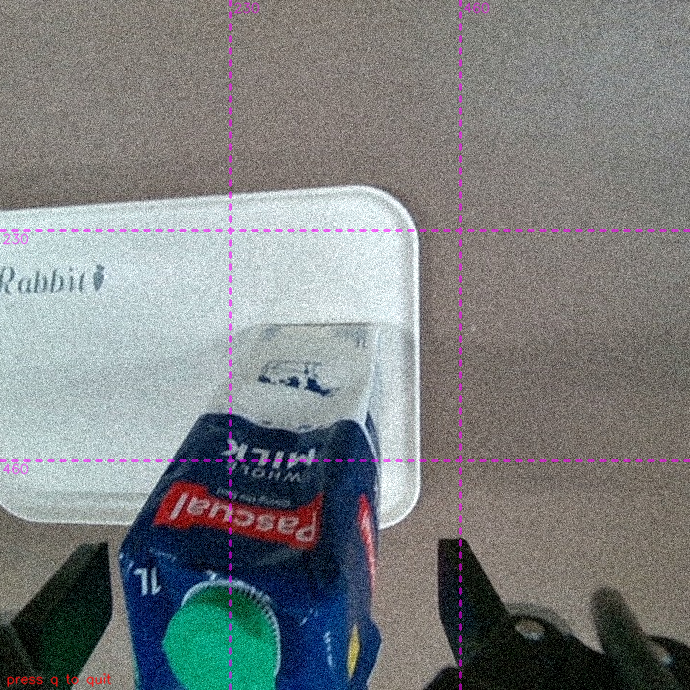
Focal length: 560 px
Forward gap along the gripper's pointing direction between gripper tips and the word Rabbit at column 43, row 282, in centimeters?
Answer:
About 18.8 centimetres
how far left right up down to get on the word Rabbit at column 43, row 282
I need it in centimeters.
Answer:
15.2 centimetres left and 7.9 centimetres up
